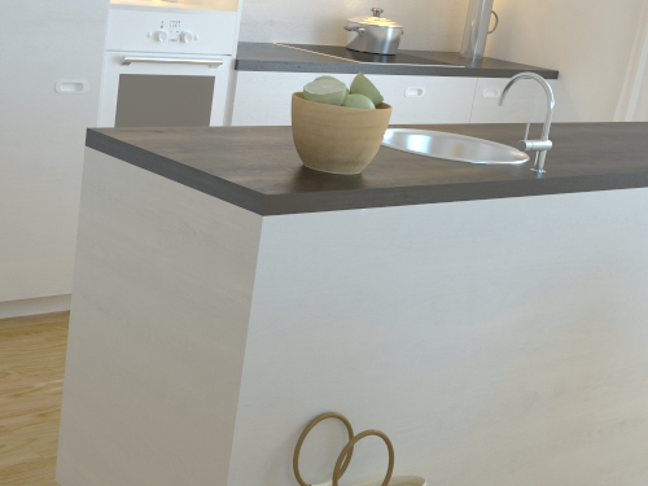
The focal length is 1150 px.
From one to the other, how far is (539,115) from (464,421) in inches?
127

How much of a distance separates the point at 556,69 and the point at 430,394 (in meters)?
3.42

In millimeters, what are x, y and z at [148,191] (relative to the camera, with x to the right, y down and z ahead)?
(-357, -106, 2310)

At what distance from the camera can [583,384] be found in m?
3.00

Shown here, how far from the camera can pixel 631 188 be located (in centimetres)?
289

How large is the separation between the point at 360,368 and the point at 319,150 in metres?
0.46

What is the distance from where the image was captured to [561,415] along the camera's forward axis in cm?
297

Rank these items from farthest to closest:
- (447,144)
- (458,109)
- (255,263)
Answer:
1. (458,109)
2. (447,144)
3. (255,263)

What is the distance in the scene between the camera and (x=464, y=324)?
2.58m

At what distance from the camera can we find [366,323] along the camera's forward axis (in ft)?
7.69

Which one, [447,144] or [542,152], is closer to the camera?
[542,152]

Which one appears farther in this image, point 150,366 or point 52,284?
point 52,284

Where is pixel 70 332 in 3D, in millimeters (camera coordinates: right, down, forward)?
(-576, 204, 2567)

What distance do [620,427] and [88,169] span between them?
164 cm

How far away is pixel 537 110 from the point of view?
5622 millimetres

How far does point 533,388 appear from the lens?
2845 millimetres

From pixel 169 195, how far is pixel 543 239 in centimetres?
92

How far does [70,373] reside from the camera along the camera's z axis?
2579 millimetres

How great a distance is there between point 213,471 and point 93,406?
0.43 metres

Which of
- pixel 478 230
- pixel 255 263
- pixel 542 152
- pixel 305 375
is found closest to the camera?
pixel 255 263

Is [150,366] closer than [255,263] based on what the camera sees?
No

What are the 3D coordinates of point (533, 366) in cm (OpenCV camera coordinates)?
(50, 30, 282)

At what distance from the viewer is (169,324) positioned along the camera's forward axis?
2.29m
